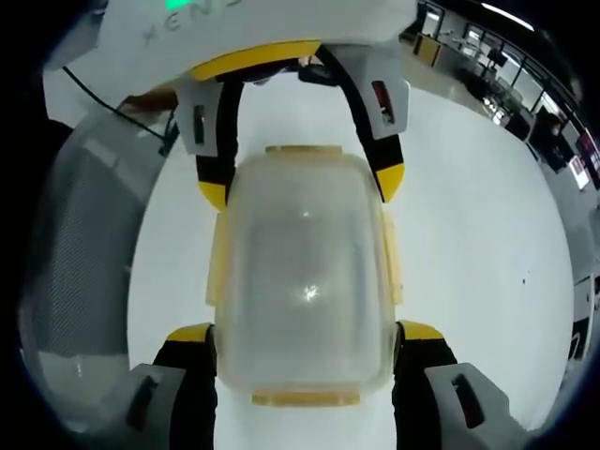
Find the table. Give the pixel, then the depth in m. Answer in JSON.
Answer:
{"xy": [469, 244], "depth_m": 0.195}

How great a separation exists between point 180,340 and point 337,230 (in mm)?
137

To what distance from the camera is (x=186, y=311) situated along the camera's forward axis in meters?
0.166

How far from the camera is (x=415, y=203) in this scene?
21.6 cm

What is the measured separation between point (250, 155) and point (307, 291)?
18.8cm

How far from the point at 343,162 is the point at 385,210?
0.076 metres

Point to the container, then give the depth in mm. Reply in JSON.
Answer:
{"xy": [305, 281], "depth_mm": 148}

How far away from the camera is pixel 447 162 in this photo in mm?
249

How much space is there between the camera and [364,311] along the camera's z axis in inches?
5.23

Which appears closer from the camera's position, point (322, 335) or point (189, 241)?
point (322, 335)

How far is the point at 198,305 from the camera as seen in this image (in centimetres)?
16.9

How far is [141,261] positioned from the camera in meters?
0.184

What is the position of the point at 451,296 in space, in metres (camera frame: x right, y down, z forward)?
(0.168, 0.074, 0.171)

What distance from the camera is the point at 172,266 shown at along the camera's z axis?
184mm

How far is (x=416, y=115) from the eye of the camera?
0.975 ft

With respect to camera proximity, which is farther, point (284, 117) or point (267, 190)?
point (284, 117)

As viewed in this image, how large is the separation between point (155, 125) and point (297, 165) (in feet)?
2.053

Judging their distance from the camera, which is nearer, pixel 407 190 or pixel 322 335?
pixel 322 335

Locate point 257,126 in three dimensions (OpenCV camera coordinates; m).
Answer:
(-0.070, -0.161, 0.267)
